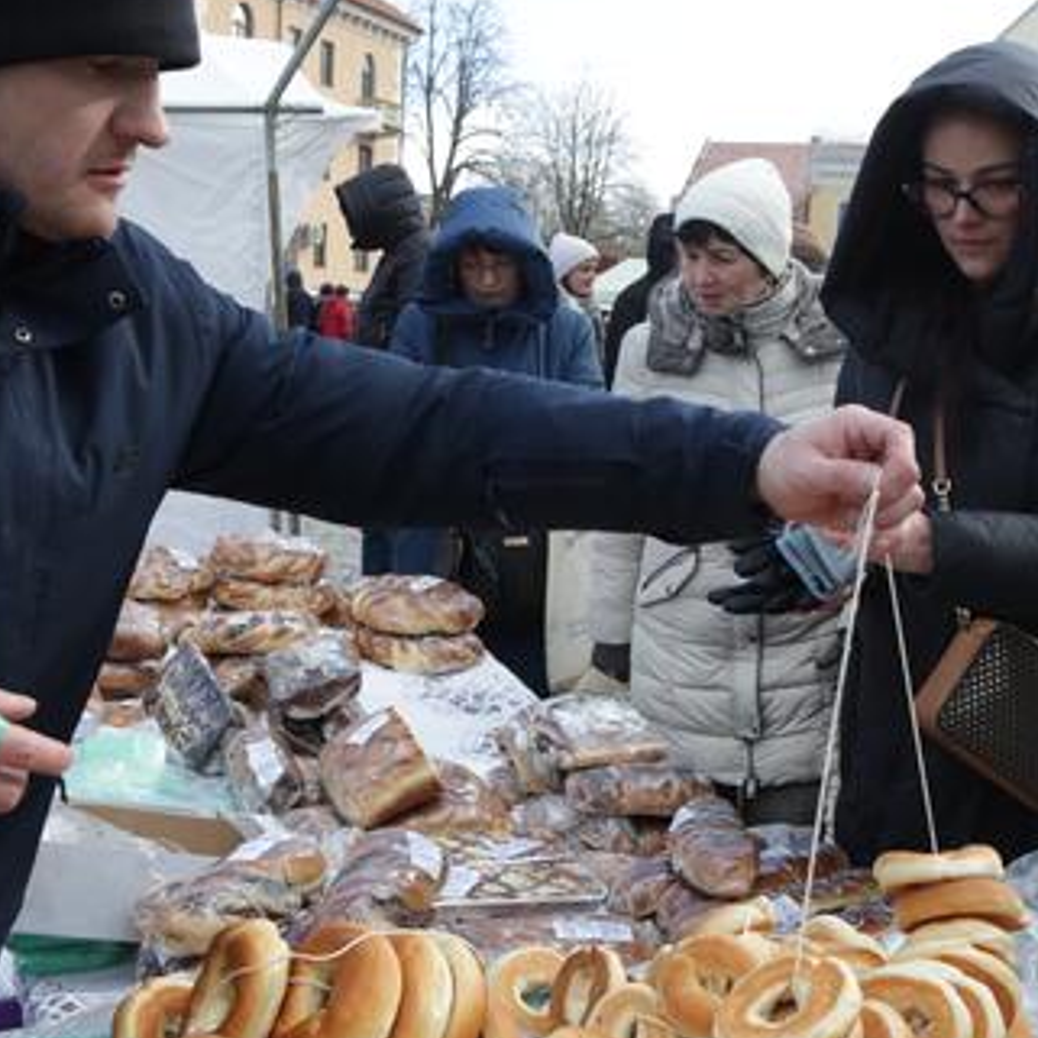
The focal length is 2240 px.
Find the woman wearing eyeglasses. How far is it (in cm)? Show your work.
Pixel: (1013, 431)
Edge pixels: (1007, 43), (1013, 852)
Size in pixels = √((1013 - 1007)² + (852 - 43)²) = 809 px
Physical size ≈ 86.2 cm
Depth = focal length · physical size / size in pixels = 2240 · 86.2 / 809 = 238.7 cm
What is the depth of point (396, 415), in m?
1.97
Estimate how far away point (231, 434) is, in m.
1.95
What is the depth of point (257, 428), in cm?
195.2
